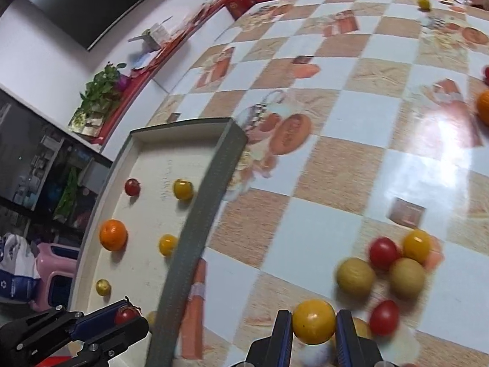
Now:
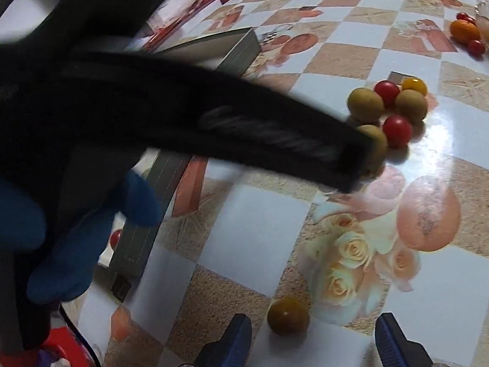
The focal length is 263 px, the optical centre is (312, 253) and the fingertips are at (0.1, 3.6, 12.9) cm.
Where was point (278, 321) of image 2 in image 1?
out of view
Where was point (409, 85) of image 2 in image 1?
[409, 248]
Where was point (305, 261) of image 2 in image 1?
out of view
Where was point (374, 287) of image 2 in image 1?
out of view
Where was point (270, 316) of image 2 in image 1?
out of view
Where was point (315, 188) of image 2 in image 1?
out of view
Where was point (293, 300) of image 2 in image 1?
out of view
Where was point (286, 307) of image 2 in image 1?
out of view
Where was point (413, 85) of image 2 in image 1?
[414, 247]
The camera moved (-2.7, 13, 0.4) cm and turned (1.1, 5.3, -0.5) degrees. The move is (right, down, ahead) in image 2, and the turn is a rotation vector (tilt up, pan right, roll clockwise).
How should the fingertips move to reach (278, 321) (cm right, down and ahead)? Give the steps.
In image 1: out of view, so can't triangulate
Estimated depth ≈ 13.3 cm
Right of the camera ≈ -1.8 cm
Down from the camera ≈ 3.6 cm
From the fingertips = (right, down, depth) − fingertips = (-1.8, 3.6, 13.3) − (0.1, 3.6, 12.9) = (-1.9, 0.0, 0.4) cm
Would closing now pinch that exact spot? yes
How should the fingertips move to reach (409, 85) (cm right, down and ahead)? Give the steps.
In image 1: (409, 248)
Lens distortion: too large to triangulate
Estimated depth ≈ 16.3 cm
Right of the camera ≈ 7.5 cm
Down from the camera ≈ -12.9 cm
From the fingertips = (right, down, depth) − fingertips = (7.5, -12.9, 16.3) − (0.1, 3.6, 12.9) = (7.4, -16.5, 3.4) cm
Would closing now pinch that exact spot? no
